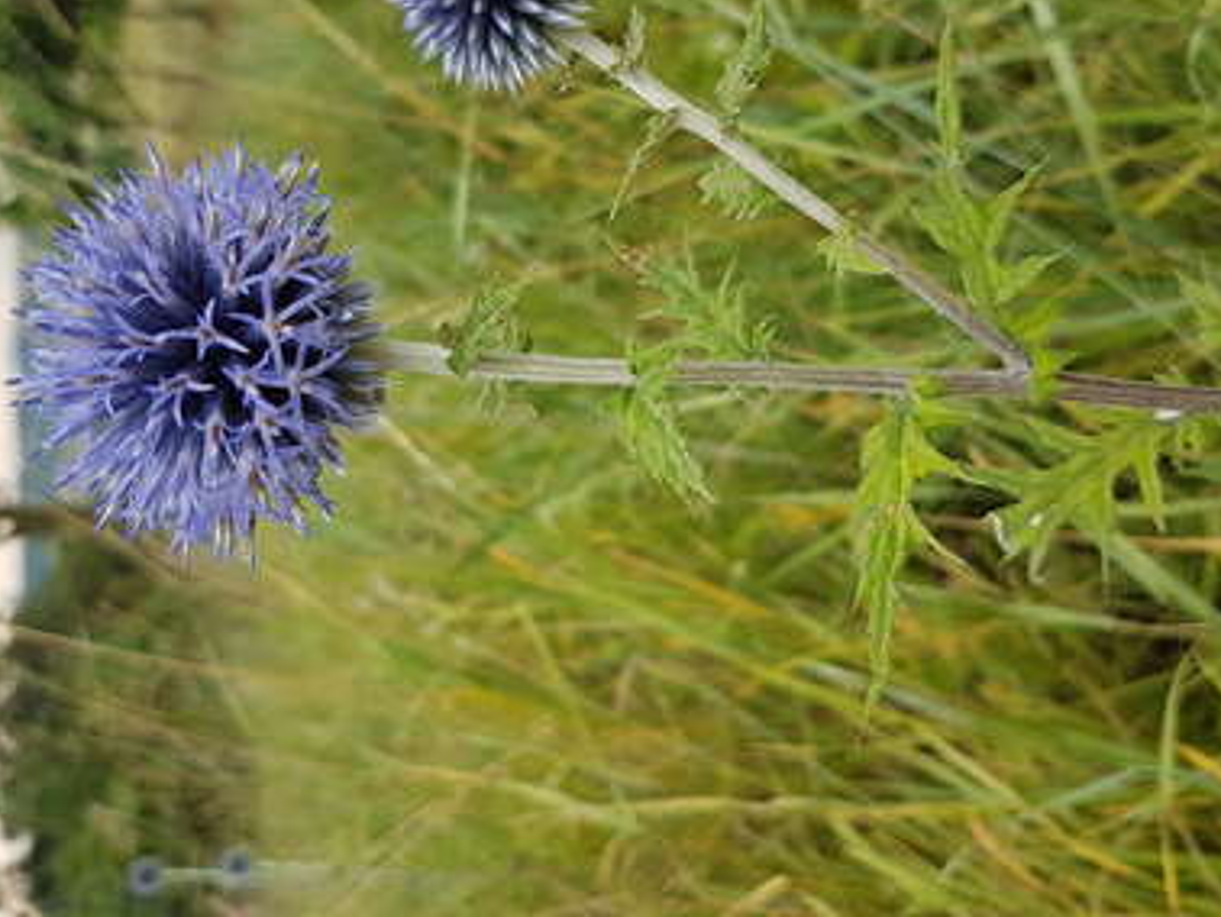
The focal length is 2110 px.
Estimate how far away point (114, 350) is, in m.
0.260
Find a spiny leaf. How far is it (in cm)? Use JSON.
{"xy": [889, 521], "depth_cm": 22.9}
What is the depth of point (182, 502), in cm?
25.9
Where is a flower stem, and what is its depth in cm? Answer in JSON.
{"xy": [854, 379], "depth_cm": 23.4}
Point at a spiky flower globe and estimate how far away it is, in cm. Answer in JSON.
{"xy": [201, 350], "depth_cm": 25.1}
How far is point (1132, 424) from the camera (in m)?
0.242
